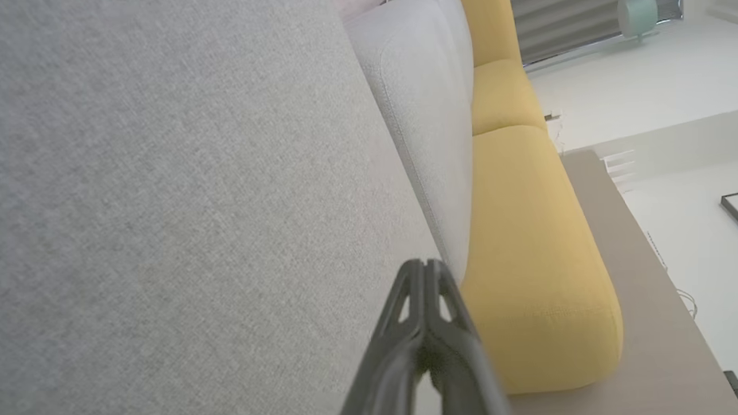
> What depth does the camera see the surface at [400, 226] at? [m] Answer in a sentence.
The camera's distance to the surface at [400, 226] comes out to 0.421 m.
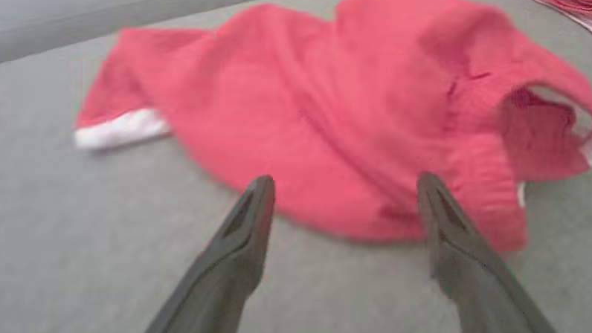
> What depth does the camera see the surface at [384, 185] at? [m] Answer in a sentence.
The camera's distance to the surface at [384, 185] comes out to 0.155 m.
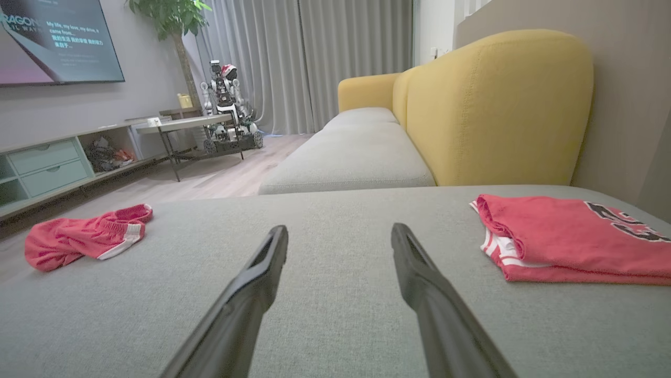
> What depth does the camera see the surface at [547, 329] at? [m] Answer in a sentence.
The camera's distance to the surface at [547, 329] comes out to 0.232 m.
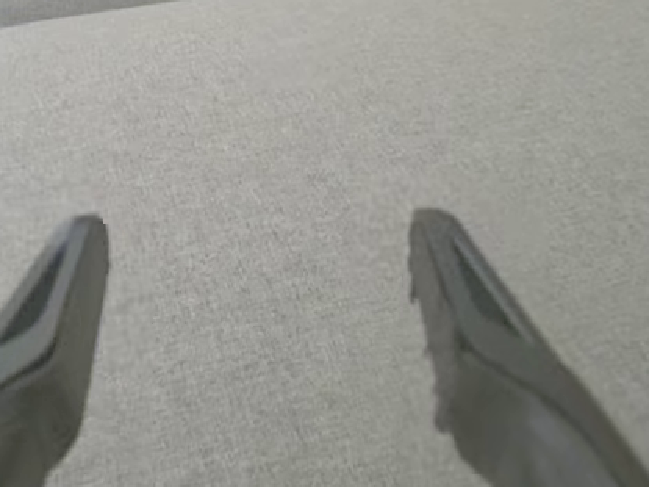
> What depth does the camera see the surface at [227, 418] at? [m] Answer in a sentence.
The camera's distance to the surface at [227, 418] comes out to 0.218 m.
